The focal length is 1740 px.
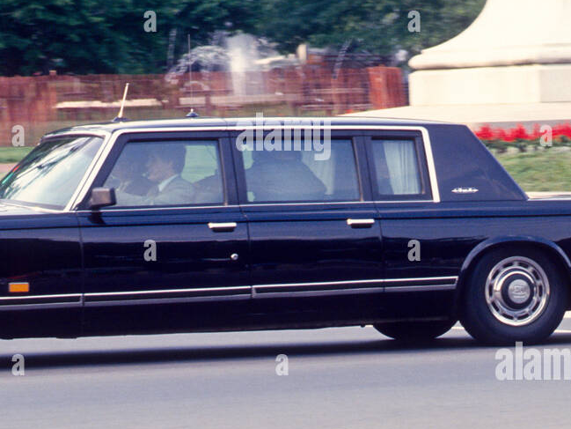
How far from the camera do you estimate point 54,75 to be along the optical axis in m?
39.7

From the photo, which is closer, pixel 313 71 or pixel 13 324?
pixel 13 324

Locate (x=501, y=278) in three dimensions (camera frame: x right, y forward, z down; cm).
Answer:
(141, 1132, 42)

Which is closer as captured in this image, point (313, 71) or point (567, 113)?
point (567, 113)

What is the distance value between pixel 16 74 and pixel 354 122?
3549cm

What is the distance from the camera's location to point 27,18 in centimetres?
4427

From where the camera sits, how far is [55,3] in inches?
1733

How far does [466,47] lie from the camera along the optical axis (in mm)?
29498

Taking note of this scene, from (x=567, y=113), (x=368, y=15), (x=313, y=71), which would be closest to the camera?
(x=567, y=113)

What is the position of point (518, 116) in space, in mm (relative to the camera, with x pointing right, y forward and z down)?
(3572, 26573, -1496)

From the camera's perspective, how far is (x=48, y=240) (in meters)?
10.4

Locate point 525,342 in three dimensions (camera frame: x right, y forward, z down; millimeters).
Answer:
(1576, 11412, 837)

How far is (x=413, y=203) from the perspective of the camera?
1123 cm

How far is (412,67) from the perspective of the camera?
31.2 m

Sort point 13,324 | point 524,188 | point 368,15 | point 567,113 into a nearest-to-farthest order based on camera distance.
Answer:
point 13,324 < point 524,188 < point 567,113 < point 368,15

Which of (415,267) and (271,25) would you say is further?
(271,25)

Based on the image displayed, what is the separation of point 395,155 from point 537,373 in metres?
1.87

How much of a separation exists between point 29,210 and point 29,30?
117 feet

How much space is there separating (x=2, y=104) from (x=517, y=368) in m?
28.8

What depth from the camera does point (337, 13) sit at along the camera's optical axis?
5064cm

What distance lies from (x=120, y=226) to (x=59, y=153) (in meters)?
0.88

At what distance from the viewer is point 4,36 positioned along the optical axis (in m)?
44.7

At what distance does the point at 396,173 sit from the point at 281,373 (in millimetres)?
1705
